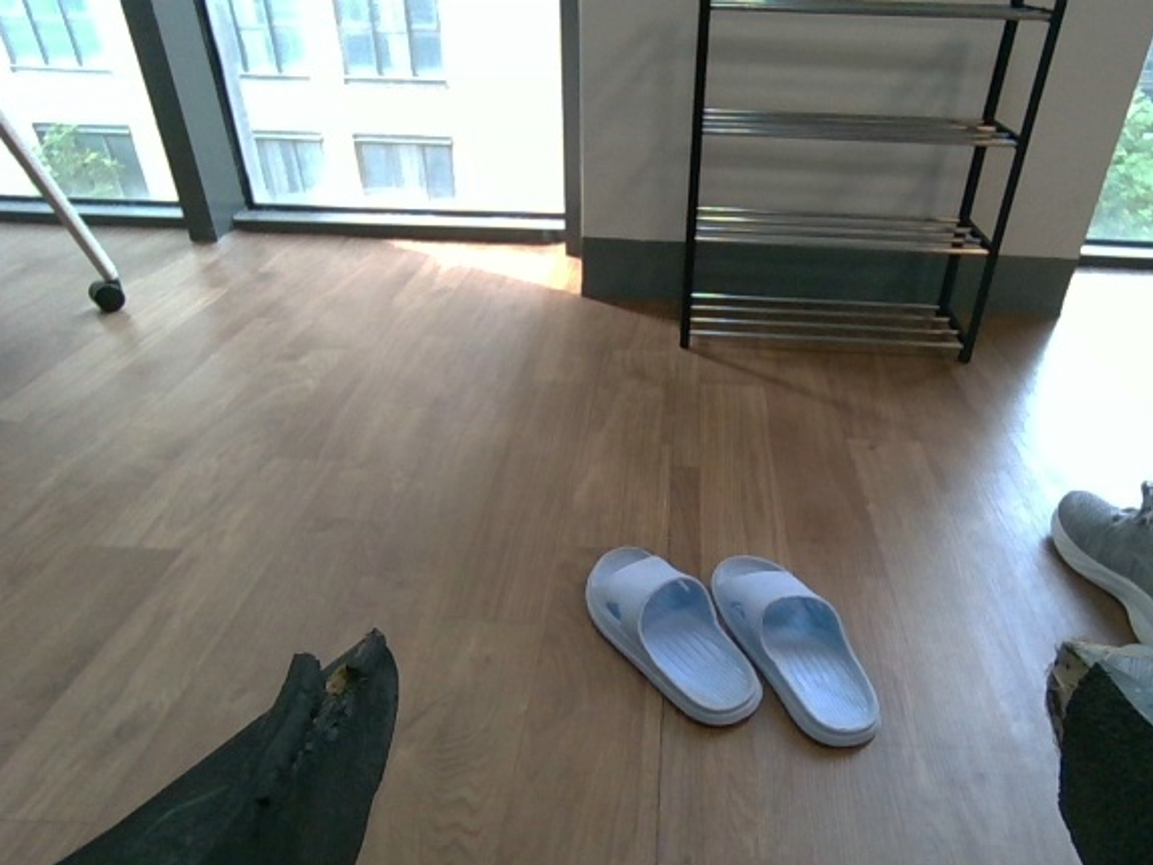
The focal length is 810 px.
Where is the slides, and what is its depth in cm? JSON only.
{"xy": [697, 658], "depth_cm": 76.1}
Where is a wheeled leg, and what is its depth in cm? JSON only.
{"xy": [109, 296], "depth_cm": 152.2}
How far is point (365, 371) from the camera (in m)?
1.316
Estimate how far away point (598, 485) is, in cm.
103.5
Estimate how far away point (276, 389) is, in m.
1.255
